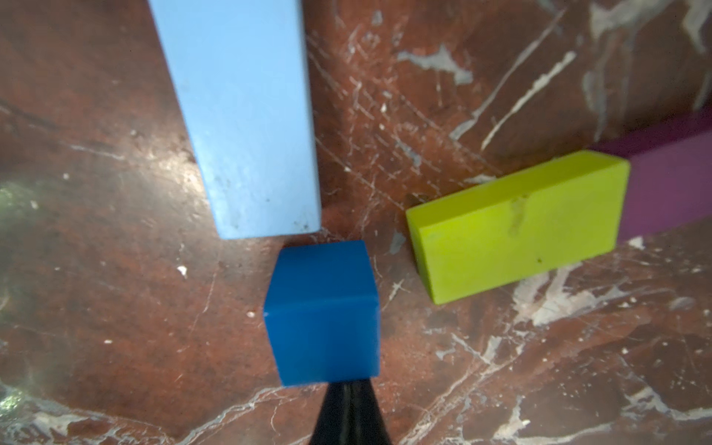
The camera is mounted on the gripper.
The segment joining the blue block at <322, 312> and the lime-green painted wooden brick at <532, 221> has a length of three inches.
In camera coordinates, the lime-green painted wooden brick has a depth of three inches.
